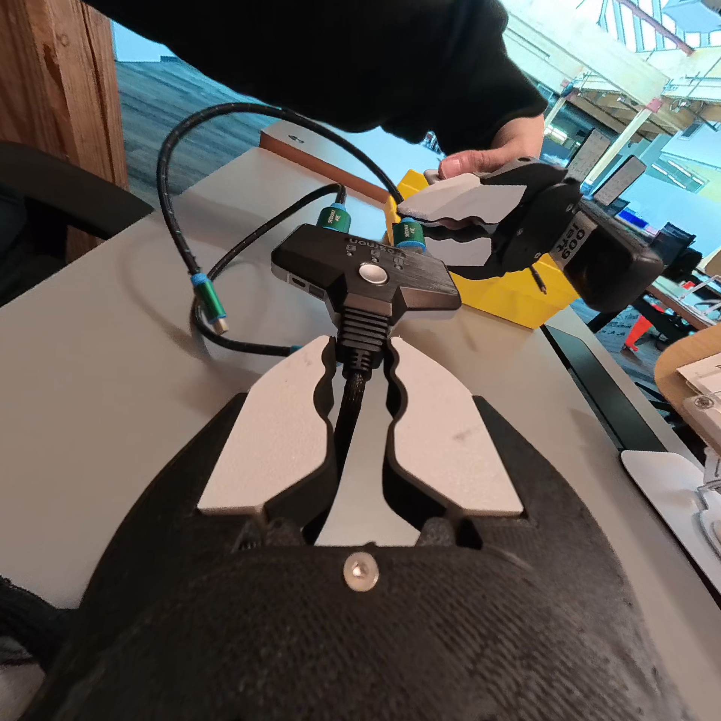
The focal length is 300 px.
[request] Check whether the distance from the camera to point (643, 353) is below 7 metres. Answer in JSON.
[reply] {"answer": true}
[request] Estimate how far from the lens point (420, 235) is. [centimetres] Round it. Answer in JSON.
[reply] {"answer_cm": 20}
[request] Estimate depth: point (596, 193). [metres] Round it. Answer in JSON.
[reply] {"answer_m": 2.44}
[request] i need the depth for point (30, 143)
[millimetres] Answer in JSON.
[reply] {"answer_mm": 585}
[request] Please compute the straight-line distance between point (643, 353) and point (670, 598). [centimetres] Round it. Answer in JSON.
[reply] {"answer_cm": 409}
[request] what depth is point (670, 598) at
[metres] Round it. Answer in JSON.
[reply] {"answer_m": 0.24}
